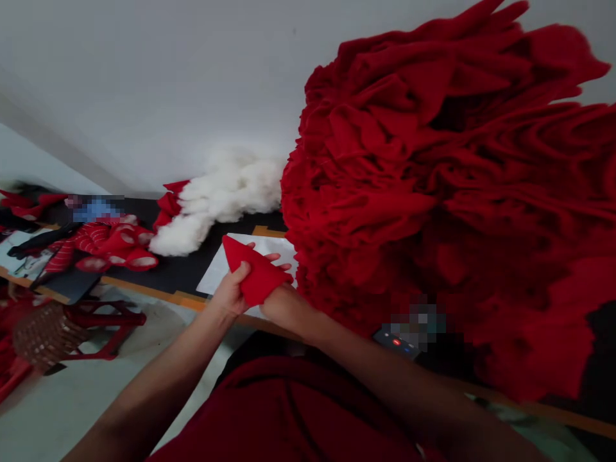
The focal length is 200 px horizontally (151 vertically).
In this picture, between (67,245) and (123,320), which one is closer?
(67,245)

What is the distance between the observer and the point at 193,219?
571 mm

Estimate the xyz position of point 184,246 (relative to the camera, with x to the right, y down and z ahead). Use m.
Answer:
(-0.380, 0.065, 0.557)

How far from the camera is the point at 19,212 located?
71.6 cm

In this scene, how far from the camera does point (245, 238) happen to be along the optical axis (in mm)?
605

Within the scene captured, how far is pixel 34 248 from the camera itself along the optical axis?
59.2 cm

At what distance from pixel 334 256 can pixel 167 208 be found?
2.213 ft

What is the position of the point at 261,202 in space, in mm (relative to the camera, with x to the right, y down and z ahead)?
(-145, -118, 612)

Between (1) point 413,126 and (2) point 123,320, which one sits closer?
(1) point 413,126

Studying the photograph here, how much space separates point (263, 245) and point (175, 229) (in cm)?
29.0

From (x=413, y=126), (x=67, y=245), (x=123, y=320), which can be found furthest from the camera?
(x=123, y=320)

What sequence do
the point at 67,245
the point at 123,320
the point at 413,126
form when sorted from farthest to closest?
the point at 123,320, the point at 67,245, the point at 413,126

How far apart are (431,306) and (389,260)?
153mm

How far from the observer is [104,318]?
1.089 metres

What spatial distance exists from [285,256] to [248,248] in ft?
0.933

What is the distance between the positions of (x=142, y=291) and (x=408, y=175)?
30.31 inches

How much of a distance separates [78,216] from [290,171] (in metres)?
1.081

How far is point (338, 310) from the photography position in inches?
17.06

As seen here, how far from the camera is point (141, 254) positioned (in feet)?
1.836

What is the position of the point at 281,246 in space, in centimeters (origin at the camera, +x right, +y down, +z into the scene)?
(-8.5, 6.4, 61.5)

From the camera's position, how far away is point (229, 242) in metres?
0.332

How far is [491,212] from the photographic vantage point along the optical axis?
10.38 inches
